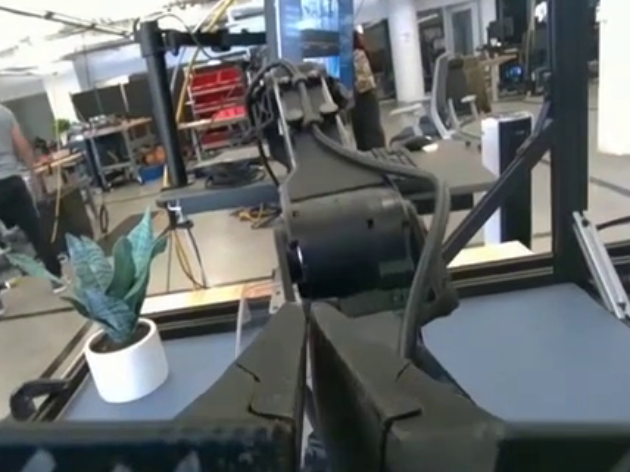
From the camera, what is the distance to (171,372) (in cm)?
64.5

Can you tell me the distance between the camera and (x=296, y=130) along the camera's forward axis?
1.170 feet

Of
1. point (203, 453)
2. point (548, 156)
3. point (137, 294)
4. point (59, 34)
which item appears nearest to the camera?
point (203, 453)

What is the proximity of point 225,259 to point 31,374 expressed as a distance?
141.9 centimetres

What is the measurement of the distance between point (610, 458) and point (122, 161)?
5.585 meters

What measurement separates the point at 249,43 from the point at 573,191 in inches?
34.41

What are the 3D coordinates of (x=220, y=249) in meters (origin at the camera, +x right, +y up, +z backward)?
(-0.719, -0.100, -3.529)

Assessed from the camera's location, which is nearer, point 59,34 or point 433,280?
point 433,280

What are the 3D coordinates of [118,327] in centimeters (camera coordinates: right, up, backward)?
(-25.5, -11.8, -59.1)

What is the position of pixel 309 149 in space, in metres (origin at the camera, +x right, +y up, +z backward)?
(-0.005, 0.060, -0.334)

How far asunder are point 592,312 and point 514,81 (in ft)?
14.487

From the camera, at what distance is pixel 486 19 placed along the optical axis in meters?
4.469

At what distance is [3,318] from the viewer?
118.88 inches

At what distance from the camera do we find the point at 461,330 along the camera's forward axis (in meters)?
0.642

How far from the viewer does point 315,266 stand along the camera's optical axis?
25.4cm

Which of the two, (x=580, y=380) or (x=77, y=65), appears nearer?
(x=580, y=380)

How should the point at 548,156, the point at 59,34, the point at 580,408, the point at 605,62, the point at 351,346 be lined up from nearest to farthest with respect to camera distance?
the point at 351,346
the point at 580,408
the point at 548,156
the point at 605,62
the point at 59,34

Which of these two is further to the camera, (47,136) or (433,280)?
(47,136)

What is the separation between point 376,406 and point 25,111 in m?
5.669

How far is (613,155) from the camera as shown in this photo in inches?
162.89

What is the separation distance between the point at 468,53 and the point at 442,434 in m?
4.966

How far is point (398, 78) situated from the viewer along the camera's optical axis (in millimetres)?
4443

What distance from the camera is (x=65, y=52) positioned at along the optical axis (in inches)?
183.98
